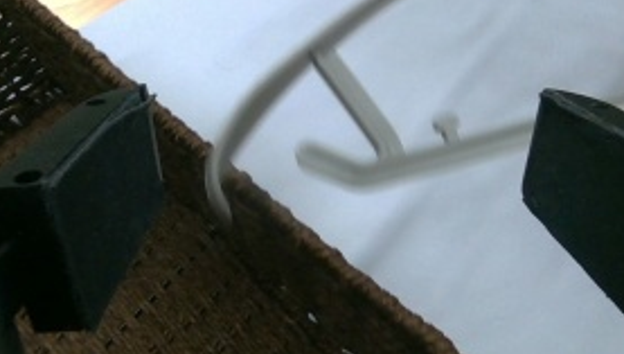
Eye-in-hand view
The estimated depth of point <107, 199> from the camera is 3.3 inches.
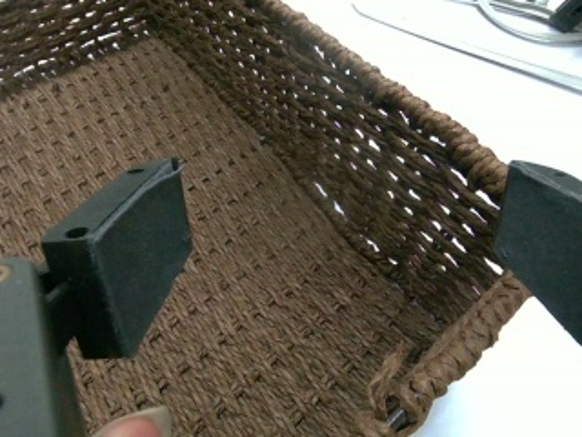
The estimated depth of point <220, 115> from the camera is 12.3 inches.
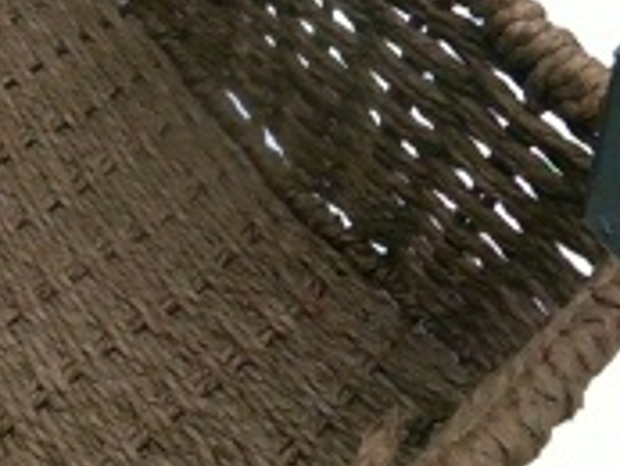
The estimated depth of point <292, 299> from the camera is 9.3 inches.
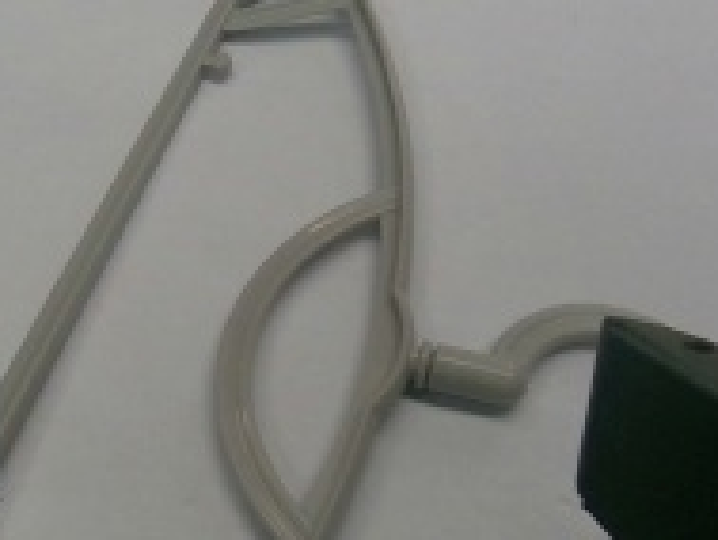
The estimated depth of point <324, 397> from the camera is 8.8 inches.
